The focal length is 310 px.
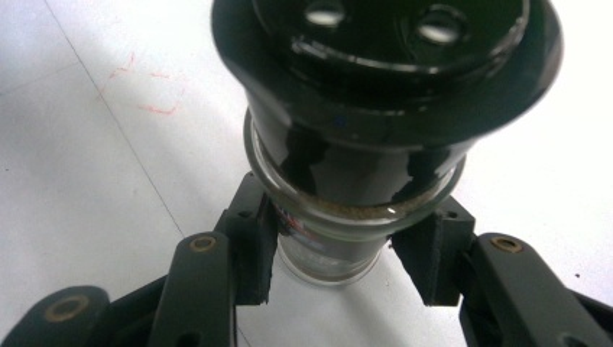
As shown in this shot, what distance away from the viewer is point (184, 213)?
13.2cm

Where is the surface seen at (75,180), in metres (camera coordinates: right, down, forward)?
(-0.102, 0.003, 0.138)

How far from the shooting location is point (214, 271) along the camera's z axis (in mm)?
55

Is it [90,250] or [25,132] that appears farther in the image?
[25,132]

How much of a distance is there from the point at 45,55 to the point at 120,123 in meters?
0.071

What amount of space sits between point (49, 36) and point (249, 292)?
0.203 metres

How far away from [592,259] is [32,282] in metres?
0.219

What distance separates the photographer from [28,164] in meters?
0.142

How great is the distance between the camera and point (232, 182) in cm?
13.9

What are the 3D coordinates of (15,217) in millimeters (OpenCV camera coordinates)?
(-121, 18, 130)

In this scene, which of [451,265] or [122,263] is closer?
[451,265]

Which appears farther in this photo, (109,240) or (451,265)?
(109,240)

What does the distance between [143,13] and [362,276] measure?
0.196 metres

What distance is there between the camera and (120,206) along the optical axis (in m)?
0.133

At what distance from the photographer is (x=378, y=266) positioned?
123mm

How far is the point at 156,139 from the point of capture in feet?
0.488

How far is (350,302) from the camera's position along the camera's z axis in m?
0.117
